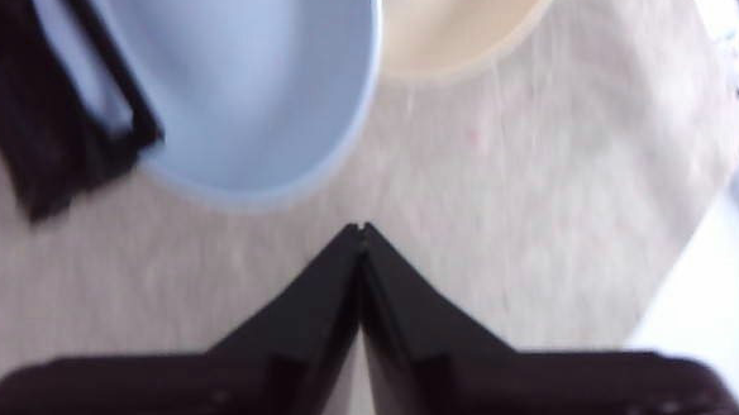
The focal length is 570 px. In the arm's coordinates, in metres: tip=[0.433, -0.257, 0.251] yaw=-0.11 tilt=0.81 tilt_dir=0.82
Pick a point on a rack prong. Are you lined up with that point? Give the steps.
Rack prong: pixel (47, 113)
Where the gripper would land, going straight down: (134, 278)
Offset right in the image ~ -0.054 m
Offset up in the image ~ 0.073 m
Image right, in the arm's axes = (cos(yaw), sin(yaw)) = (cos(-0.11), sin(-0.11)) = (0.994, -0.110)
Image up, in the arm's axes = (-sin(yaw), cos(yaw)) = (0.110, 0.994)
Move = offset right * image right + offset up * image up = -0.054 * (0.994, -0.110) + 0.073 * (0.110, 0.994) = (-0.046, 0.079) m
New position = tip + move = (0.433, -0.257) + (-0.046, 0.079) = (0.387, -0.178) m
Length of the move = sqrt((-0.046)**2 + 0.079**2) = 0.091 m
Lined up (within 0.02 m)? 0.091 >= 0.02, so no
